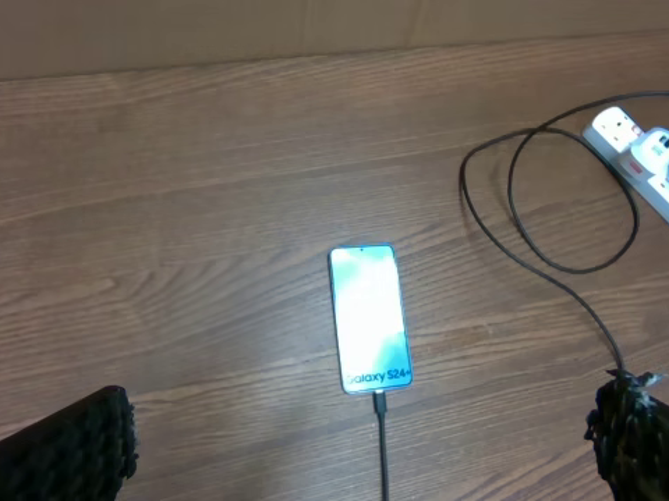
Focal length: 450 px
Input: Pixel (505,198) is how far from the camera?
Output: About 569 millimetres
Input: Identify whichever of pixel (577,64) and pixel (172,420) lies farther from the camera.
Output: Pixel (577,64)
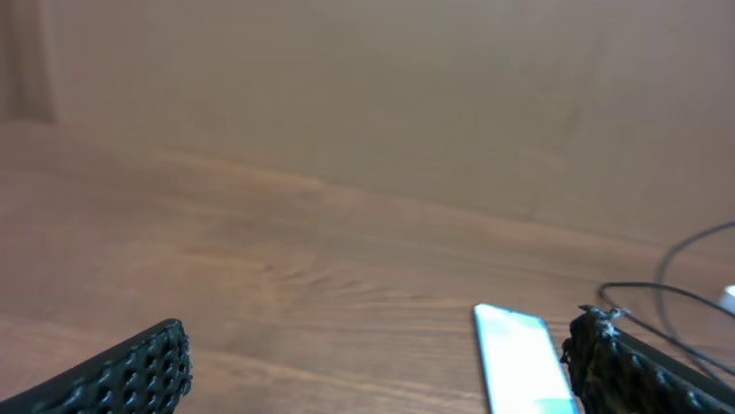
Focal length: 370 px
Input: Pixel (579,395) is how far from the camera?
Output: About 84 millimetres
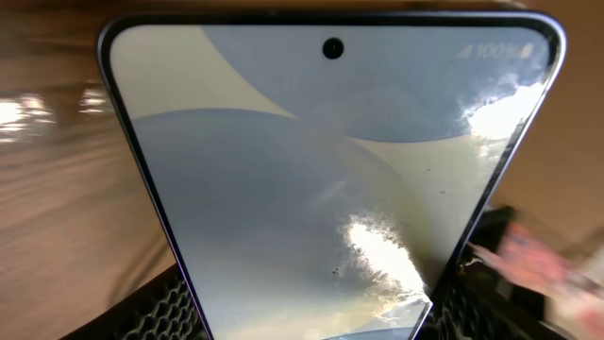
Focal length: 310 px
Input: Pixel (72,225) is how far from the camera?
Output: About 142 millimetres
